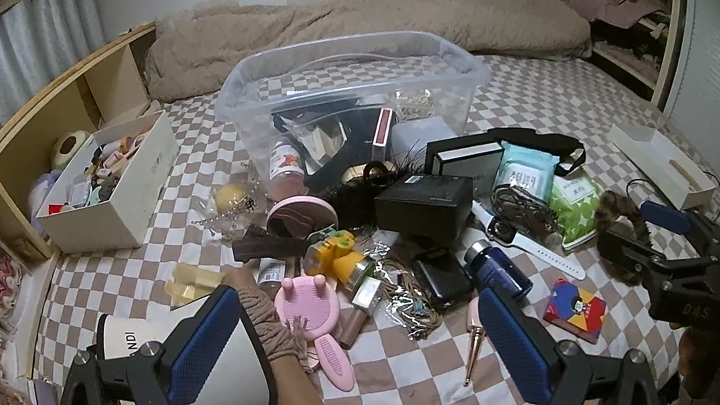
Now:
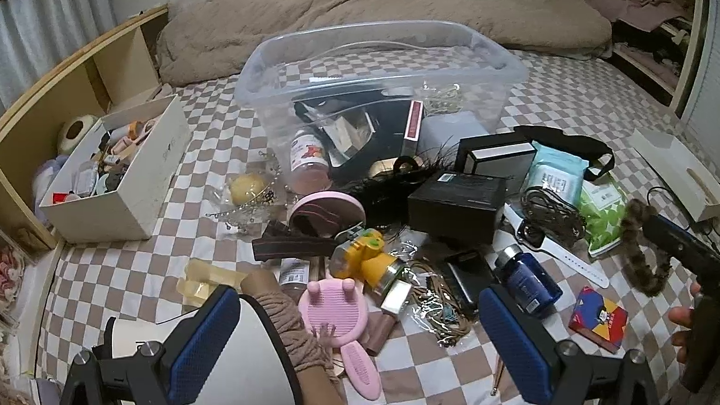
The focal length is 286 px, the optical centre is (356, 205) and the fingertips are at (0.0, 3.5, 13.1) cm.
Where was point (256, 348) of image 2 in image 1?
[234, 339]
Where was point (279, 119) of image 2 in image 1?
[260, 131]
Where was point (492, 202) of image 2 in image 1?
[454, 199]
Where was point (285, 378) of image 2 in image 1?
[260, 367]
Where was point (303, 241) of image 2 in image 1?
[279, 242]
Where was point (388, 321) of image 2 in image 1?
[359, 315]
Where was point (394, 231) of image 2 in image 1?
[367, 233]
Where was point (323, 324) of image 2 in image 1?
[296, 317]
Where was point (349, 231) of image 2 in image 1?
[321, 232]
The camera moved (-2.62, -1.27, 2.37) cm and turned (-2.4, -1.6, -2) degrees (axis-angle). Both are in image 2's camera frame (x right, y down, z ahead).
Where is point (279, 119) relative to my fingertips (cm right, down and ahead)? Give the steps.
Same point in image 1: (260, 131)
Lens distortion: too large to triangulate
Depth ~ 33.6 cm
Right of the camera ~ -9.6 cm
Down from the camera ~ -10.8 cm
Offset = (right, down, depth) - fingertips = (-9.6, -10.8, 33.6) - (0.0, 3.5, 13.1) = (-9.6, -14.3, 20.5) cm
Is that point where the fingertips would close? no
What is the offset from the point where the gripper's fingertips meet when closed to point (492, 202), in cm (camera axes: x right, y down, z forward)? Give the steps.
Same point in image 1: (454, 199)
Lens distortion: too large to triangulate
Depth ~ 28.2 cm
Right of the camera ~ 14.5 cm
Down from the camera ~ -0.3 cm
Offset = (right, down, depth) - fingertips = (14.5, -0.3, 28.2) - (0.0, 3.5, 13.1) = (14.5, -3.8, 15.1) cm
Is that point where the fingertips would close? no
